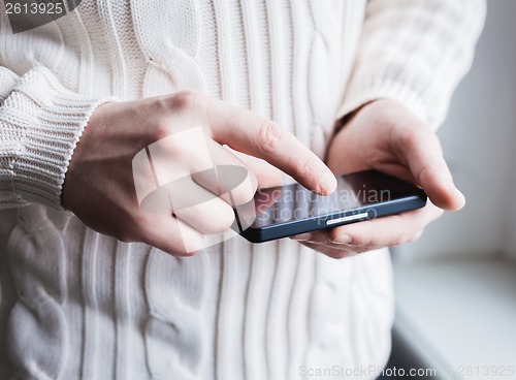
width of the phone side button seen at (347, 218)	0.3cm.
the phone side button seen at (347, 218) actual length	2.5cm.
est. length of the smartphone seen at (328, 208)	12.0cm.
